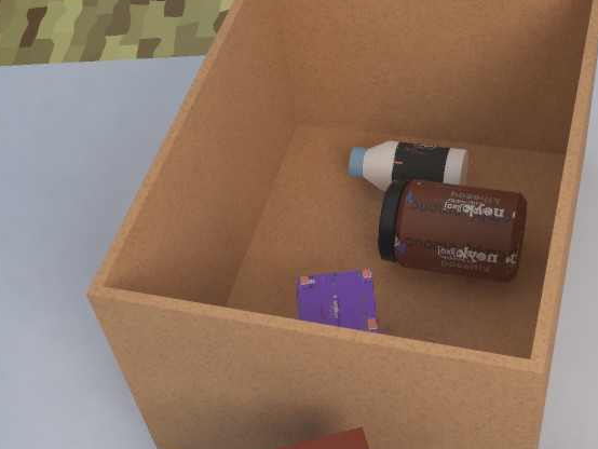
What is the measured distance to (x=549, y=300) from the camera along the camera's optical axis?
64.2cm

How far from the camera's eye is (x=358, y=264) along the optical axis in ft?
3.13

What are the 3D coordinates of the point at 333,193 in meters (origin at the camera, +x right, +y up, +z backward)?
(0.033, 0.030, -1.015)

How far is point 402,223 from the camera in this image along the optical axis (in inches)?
35.02

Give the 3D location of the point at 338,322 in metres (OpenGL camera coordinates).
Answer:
(0.031, -0.078, -0.822)

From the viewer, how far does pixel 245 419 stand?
0.76 m

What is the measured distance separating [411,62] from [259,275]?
0.25 meters

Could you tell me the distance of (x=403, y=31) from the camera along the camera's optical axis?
3.123 feet

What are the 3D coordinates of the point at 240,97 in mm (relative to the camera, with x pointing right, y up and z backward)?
(-51, 111, -902)

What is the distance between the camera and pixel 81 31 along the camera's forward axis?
224.8cm

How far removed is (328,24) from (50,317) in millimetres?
378

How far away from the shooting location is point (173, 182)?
0.79 meters

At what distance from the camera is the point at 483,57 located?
949mm

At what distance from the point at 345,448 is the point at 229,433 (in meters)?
0.17

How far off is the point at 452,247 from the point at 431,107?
0.622 ft

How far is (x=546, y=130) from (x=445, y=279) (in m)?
0.19

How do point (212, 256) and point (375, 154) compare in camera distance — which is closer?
point (212, 256)

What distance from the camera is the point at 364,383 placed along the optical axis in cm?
67.6

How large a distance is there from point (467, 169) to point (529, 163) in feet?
0.20
